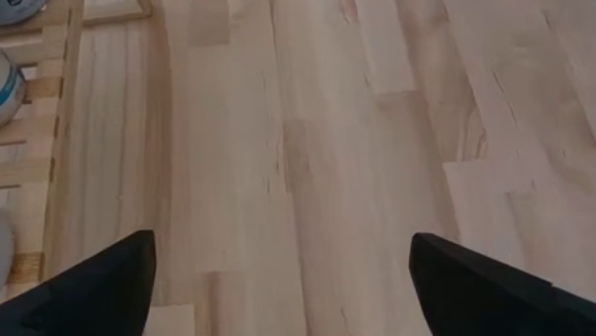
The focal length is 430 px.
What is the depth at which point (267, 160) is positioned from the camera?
404 mm

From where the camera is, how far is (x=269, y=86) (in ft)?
1.431

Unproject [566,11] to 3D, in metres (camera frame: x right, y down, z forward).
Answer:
(0.276, -0.162, 0.473)

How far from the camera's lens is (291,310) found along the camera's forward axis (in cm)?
35.1

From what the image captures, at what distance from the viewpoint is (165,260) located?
366 mm

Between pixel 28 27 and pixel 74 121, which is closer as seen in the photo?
pixel 28 27

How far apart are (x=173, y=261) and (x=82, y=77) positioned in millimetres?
232

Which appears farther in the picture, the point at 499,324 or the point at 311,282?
the point at 311,282

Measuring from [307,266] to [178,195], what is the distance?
0.135 m

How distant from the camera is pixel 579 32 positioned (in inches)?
18.19

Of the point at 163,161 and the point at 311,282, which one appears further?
the point at 163,161

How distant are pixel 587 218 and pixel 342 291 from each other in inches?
8.65

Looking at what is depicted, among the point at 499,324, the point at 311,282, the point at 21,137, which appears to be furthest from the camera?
the point at 311,282

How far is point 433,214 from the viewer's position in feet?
1.265

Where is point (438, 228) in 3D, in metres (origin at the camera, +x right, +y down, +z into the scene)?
(0.121, 0.053, 0.380)

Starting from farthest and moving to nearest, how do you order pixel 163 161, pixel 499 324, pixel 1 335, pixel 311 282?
pixel 163 161 > pixel 311 282 > pixel 499 324 > pixel 1 335

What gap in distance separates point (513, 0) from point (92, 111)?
0.459 m

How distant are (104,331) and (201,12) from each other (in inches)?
18.04

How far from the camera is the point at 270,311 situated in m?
0.350

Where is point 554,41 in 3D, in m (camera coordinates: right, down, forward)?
(0.256, -0.127, 0.457)

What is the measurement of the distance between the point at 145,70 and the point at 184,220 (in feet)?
0.578

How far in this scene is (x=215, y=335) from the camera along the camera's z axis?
1.121 feet

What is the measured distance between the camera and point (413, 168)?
0.402m
